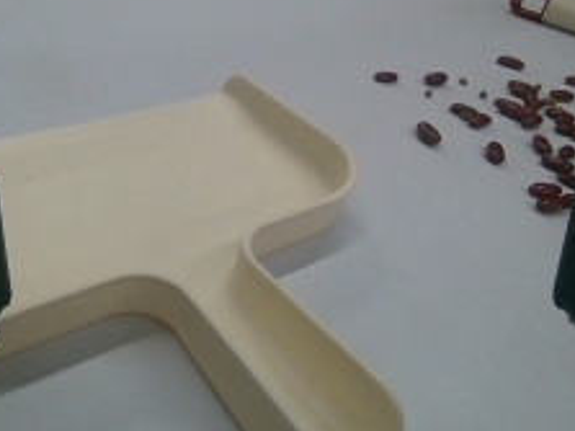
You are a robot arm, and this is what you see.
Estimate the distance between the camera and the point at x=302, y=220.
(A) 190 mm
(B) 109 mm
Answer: A
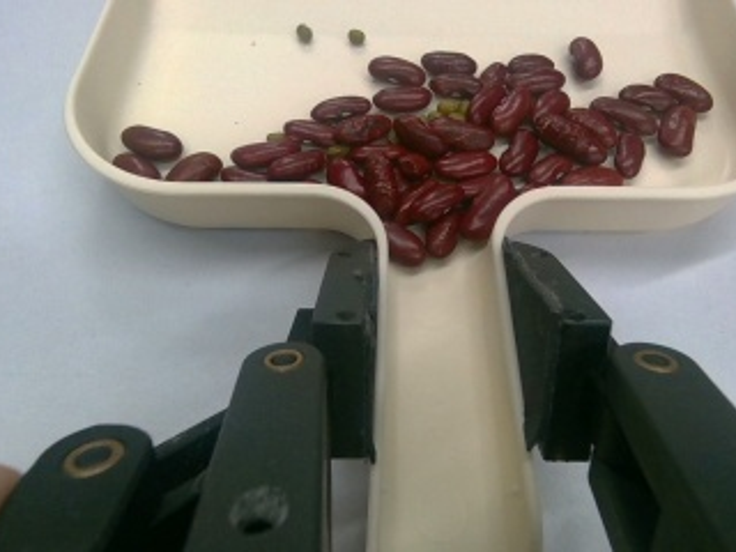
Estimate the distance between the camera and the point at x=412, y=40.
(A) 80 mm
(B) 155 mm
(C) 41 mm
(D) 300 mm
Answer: B
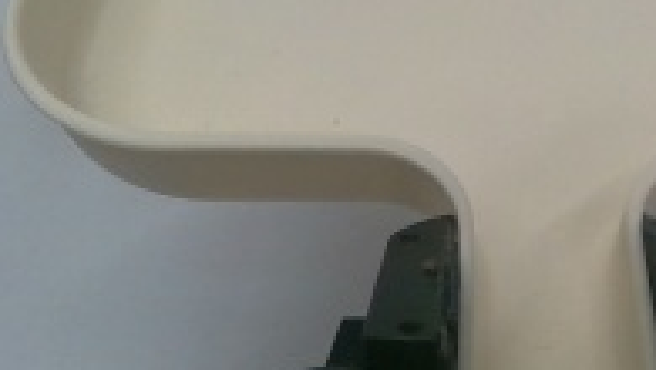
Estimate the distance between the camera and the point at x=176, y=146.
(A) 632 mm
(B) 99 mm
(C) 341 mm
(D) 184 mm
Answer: B
